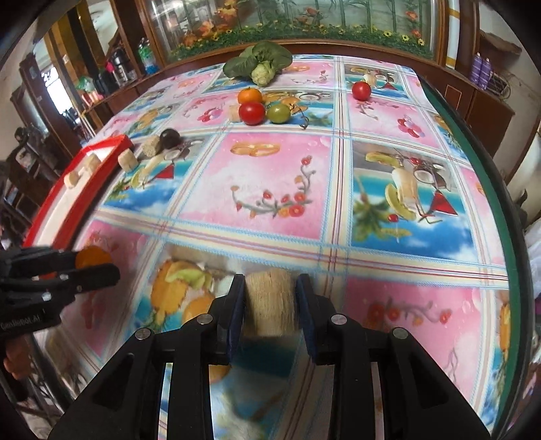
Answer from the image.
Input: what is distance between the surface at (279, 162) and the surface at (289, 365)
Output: about 16.3 cm
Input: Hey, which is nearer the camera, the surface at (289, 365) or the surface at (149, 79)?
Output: the surface at (289, 365)
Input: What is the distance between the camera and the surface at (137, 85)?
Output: about 98.1 cm
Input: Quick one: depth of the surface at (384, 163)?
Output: about 17.1 cm
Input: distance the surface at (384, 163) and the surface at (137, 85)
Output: about 160.0 cm
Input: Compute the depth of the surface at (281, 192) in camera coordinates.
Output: about 16.8 cm
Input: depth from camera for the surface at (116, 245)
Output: about 16.4 cm
